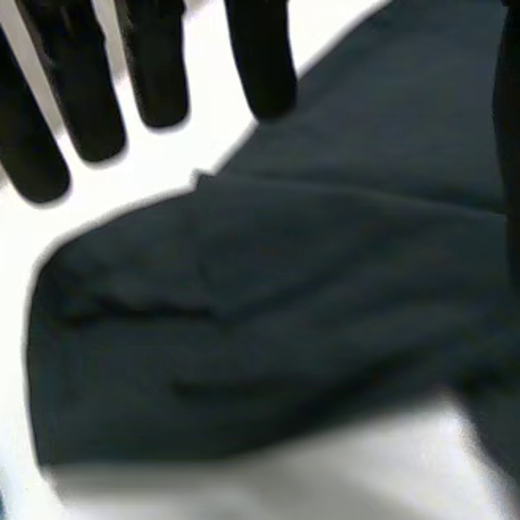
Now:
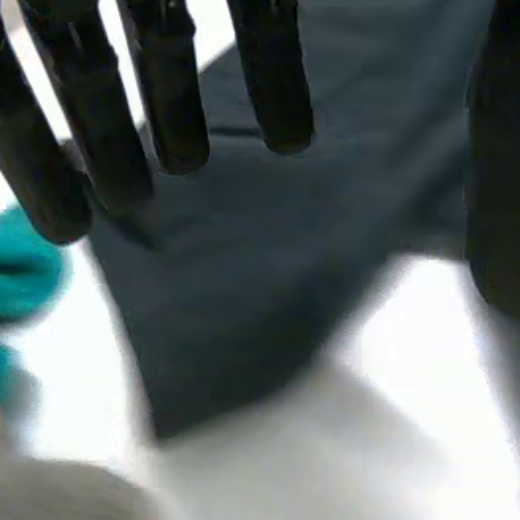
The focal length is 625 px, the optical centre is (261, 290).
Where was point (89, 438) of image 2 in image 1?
out of view
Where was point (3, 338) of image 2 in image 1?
out of view
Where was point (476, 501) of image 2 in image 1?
out of view
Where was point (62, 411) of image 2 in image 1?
out of view
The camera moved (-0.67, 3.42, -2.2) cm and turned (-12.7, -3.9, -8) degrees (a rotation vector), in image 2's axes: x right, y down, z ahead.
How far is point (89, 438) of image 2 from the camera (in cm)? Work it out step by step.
Same point in image 1: out of view, so can't triangulate
Depth ≈ 27.0 cm
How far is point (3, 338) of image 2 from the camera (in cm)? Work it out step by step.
Same point in image 1: out of view, so can't triangulate
Depth ≈ 33.7 cm
